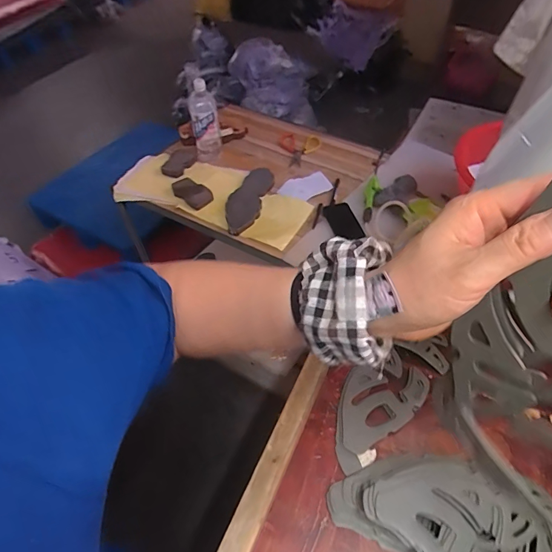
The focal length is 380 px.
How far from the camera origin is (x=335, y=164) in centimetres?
126.2

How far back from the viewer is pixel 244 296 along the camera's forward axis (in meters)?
0.280

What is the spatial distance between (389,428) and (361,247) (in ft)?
1.090

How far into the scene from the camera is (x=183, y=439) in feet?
4.042

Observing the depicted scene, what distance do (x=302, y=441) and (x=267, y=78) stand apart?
2.336 metres

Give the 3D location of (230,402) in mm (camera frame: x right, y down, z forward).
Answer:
(-162, 458, 1316)

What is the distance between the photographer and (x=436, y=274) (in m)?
0.199

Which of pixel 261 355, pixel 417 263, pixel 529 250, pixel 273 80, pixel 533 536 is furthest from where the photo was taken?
pixel 273 80

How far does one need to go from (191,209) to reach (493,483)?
96.1 centimetres

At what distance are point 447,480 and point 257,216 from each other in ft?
2.763

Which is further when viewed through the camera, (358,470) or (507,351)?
(358,470)

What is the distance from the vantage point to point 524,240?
0.178 m

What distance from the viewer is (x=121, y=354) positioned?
0.241 m

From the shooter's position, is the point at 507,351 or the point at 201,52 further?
the point at 201,52

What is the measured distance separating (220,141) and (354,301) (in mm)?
1156

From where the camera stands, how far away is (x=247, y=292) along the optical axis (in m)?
0.279

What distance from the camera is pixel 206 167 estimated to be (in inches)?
47.87

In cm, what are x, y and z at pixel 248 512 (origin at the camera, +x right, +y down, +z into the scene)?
(-3.2, 27.1, 40.0)

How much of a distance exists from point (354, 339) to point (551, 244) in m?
0.106

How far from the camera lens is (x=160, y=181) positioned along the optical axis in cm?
119.7

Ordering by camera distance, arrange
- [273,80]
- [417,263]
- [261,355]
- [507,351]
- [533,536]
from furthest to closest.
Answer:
[273,80] > [261,355] > [533,536] > [507,351] > [417,263]

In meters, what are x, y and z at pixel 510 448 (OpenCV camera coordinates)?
(0.306, 0.225, 0.459)

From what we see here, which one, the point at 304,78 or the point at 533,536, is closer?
the point at 533,536
